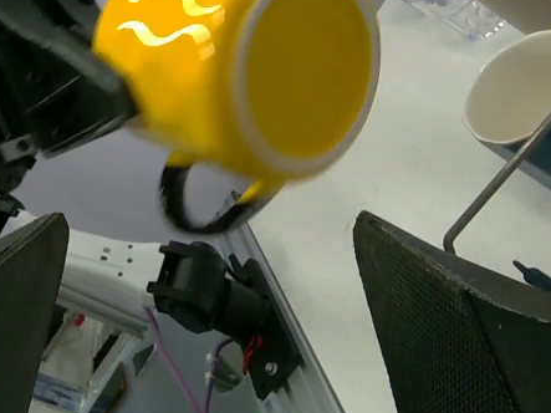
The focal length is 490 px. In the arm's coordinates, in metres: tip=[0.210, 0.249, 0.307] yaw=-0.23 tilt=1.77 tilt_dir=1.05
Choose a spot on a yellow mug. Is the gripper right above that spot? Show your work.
Yellow mug: at (245, 49)
Where the gripper would land: right of the picture
Offset right in the picture ≈ 0.043 m, ignoring height (the point only appears left of the landing spot because of the viewpoint)
Offset up in the picture ≈ 0.018 m
Picture right, in the arm's axes = (cos(yaw), sin(yaw)) = (cos(-0.23), sin(-0.23)) = (0.974, -0.228)
Picture up, in the arm's axes = (-sin(yaw), cos(yaw)) = (0.228, 0.974)
Move = offset right × picture right + offset up × picture up = 0.043 × (0.974, -0.228) + 0.018 × (0.228, 0.974) = (0.046, 0.008) m
Goal = tip + move = (0.210, 0.249) + (0.046, 0.008) = (0.256, 0.257) m
Distance to move = √(0.046² + 0.008²) = 0.047 m
Lined up (within 0.02 m)? 0.047 ≥ 0.02, so no
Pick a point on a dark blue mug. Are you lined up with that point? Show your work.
Dark blue mug: at (524, 80)
Where the gripper would land: right of the picture
Offset right in the picture ≈ 0.096 m, ignoring height (the point only appears left of the landing spot because of the viewpoint)
Offset up in the picture ≈ 0.190 m
Picture right, in the arm's axes = (cos(yaw), sin(yaw)) = (cos(-0.23), sin(-0.23)) = (0.974, -0.228)
Picture up, in the arm's axes = (-sin(yaw), cos(yaw)) = (0.228, 0.974)
Move = offset right × picture right + offset up × picture up = 0.096 × (0.974, -0.228) + 0.190 × (0.228, 0.974) = (0.137, 0.163) m
Goal = tip + move = (0.210, 0.249) + (0.137, 0.163) = (0.347, 0.412) m
Distance to move = √(0.137² + 0.163²) = 0.213 m
Lined up (within 0.02 m)? 0.213 ≥ 0.02, so no
